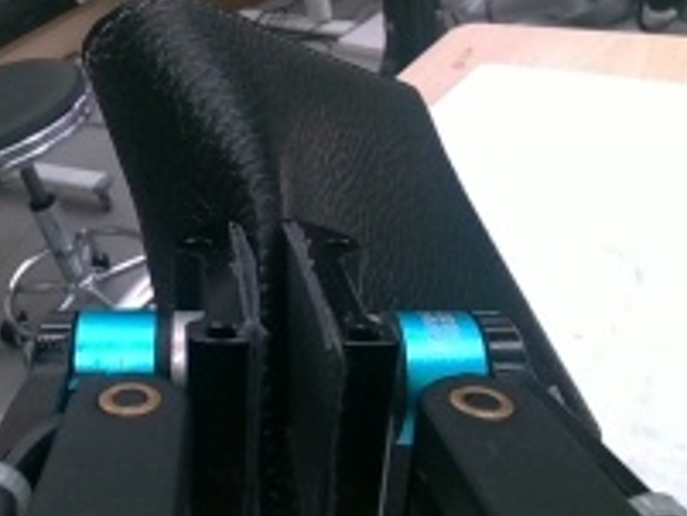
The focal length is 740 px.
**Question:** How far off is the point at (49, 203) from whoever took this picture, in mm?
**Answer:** about 1239 millimetres

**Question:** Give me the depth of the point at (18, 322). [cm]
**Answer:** about 143.7 centimetres

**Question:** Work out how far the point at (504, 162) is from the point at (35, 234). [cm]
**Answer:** about 147.8 centimetres

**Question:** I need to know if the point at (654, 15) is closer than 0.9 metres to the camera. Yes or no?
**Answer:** no

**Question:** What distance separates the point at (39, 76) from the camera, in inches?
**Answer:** about 44.6 inches

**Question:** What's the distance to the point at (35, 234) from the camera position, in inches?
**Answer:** about 68.5 inches

